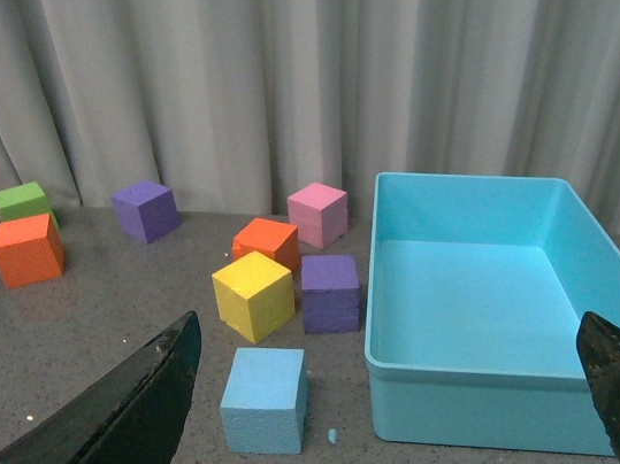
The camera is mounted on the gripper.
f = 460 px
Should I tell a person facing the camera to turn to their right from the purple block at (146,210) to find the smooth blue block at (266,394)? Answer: no
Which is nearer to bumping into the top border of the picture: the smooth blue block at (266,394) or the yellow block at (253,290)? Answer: the yellow block
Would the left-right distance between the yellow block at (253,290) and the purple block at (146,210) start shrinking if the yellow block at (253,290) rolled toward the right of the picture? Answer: no
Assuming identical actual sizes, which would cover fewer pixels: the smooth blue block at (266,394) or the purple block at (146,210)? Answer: the purple block
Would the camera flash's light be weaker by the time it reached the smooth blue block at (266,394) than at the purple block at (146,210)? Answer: no
